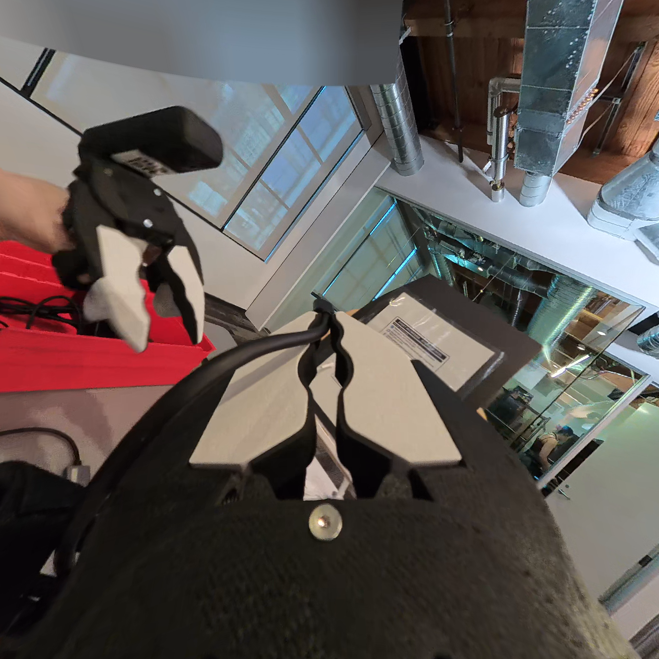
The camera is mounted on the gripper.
Prompt: Tell me how far into the scene the point at (639, 206) sits, measured from the camera. Give it in feet.
Response: about 6.2 ft

Prompt: Tell me how far into the scene the point at (284, 116) sits, measured from the camera. Give it in feet.
Response: about 9.2 ft

Prompt: Tell me how far into the scene the point at (621, 222) sits, measured from the camera. Give it in feet.
Response: about 6.8 ft

Prompt: Tell me how far into the scene the point at (640, 591) sits, measured from the camera. Give it in feet.
Response: about 8.3 ft

Prompt: Tell me how far into the scene the point at (484, 72) sits, measured from the camera. Give it in feet.
Response: about 8.4 ft

Prompt: Tell me how far into the scene the point at (552, 106) sits, measured from the camera. Give it in feet.
Response: about 5.5 ft

Prompt: How far off is the point at (486, 207) from whoever took this picture (feet)?
Response: about 9.1 ft

